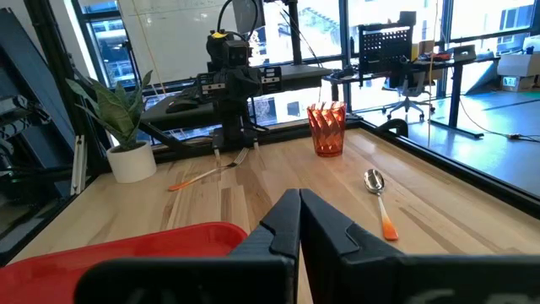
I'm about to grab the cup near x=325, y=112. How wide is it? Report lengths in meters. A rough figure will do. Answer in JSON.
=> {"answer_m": 0.07}
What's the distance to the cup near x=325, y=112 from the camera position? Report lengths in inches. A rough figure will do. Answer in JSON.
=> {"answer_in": 24}
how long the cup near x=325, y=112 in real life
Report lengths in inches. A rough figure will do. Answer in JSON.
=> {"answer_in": 5}
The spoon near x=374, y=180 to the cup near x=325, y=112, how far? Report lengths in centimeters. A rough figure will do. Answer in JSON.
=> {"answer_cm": 20}
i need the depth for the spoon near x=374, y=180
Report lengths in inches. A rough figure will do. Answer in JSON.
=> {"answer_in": 19}
